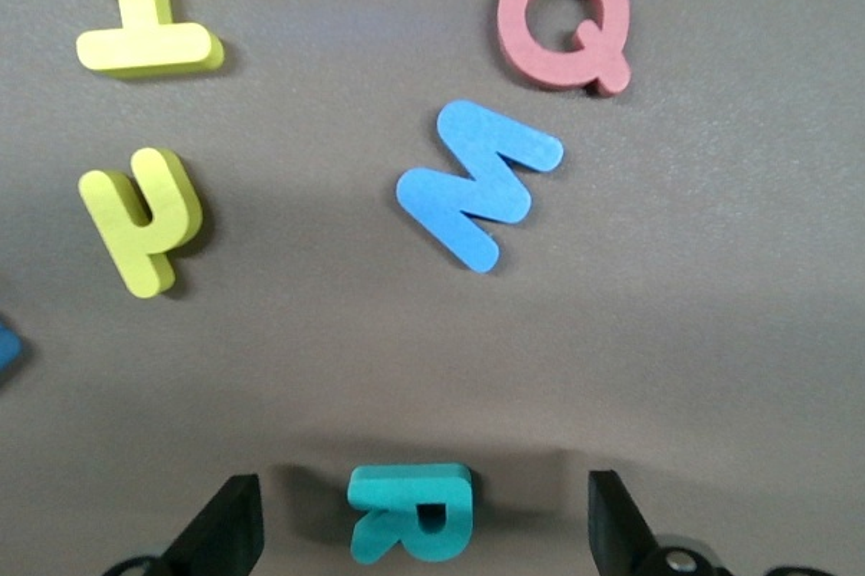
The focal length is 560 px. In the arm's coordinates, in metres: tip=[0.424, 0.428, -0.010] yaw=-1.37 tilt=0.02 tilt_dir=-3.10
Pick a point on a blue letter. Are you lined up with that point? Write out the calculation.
Blue letter: pixel (486, 140)
Spot straight below the gripper: (426, 480)
Gap right in the picture ≈ 0.019 m
Gap up in the picture ≈ 0.096 m
Picture right, in the arm's axes = (cos(yaw), sin(yaw)) = (cos(-1.37), sin(-1.37)) = (0.199, -0.980)
Picture up, in the arm's axes = (-sin(yaw), cos(yaw)) = (0.980, 0.199)
Move = gap right * picture right + gap up * picture up = 0.019 * (0.199, -0.980) + 0.096 * (0.980, 0.199) = (0.098, 0.000) m
New position = tip + move = (0.424, 0.428) + (0.098, 0.000) = (0.522, 0.428) m
Distance to move = sqrt(0.098^2 + 0.000^2) = 0.098 m
Lined up (within 0.02 m)? 0.098 >= 0.02, so no
